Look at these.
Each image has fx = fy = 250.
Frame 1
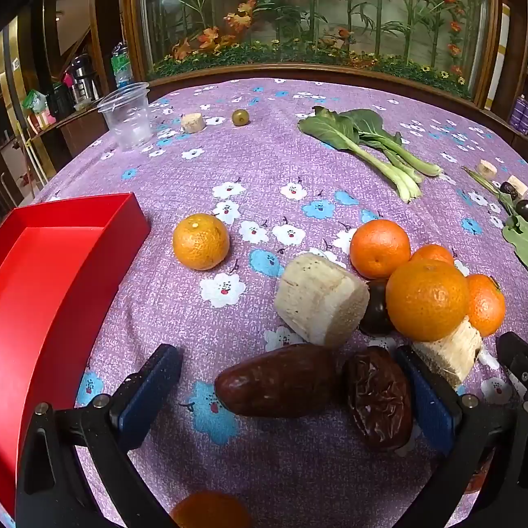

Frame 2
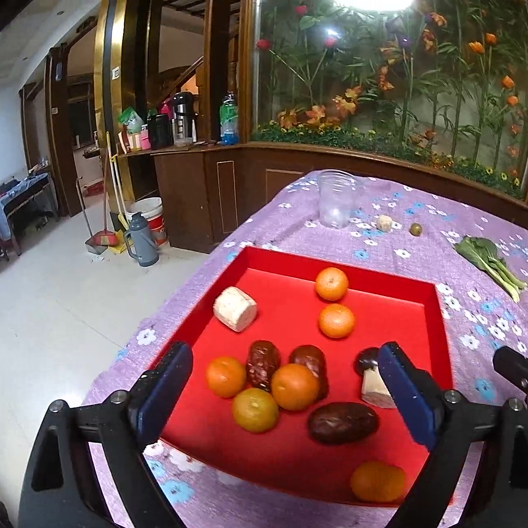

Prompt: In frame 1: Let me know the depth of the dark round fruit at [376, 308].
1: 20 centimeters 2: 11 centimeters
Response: 2

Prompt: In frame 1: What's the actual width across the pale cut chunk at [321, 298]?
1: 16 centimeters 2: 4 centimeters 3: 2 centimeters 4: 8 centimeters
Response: 2

